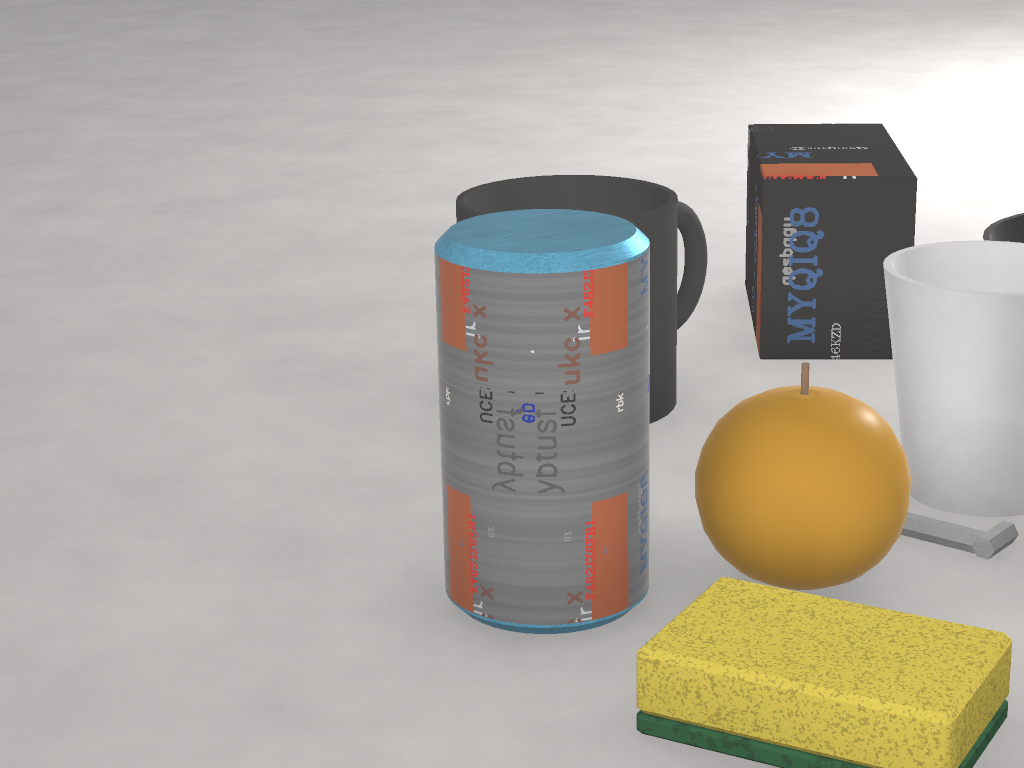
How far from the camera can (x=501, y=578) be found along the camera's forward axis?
1.975 ft

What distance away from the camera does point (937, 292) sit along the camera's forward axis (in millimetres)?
666

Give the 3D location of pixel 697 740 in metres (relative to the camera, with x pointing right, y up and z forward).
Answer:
(0.051, -0.098, 0.536)

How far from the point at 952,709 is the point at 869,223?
0.386m

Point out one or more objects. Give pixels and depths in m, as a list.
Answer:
- can (544, 417): 0.583 m
- box (824, 238): 0.857 m

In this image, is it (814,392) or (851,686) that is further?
(814,392)

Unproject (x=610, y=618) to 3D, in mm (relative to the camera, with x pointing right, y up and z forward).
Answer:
(31, -73, 610)

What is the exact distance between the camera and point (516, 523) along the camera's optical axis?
594 mm

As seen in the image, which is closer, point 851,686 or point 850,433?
point 851,686

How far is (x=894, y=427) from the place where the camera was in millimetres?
786

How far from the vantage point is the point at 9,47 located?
187.3 centimetres

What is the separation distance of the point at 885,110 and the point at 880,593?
88.8 cm

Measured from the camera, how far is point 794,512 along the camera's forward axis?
60.3 centimetres

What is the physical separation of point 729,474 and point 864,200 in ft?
0.898

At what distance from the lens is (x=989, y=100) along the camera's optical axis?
149.5 cm

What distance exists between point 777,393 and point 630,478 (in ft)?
0.204

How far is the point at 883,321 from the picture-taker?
86.7cm

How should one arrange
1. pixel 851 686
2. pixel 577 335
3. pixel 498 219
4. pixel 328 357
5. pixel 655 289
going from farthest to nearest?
pixel 328 357 → pixel 655 289 → pixel 498 219 → pixel 577 335 → pixel 851 686
